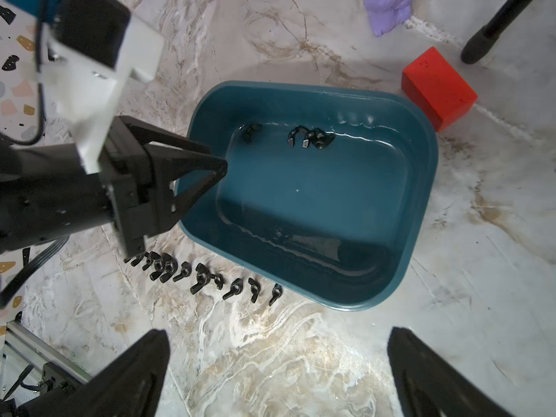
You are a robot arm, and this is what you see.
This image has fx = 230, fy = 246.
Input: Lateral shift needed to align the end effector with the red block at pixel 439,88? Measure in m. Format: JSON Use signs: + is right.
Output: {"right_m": 0.133}
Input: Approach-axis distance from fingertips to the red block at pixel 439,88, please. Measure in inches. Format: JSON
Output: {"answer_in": 6.2}
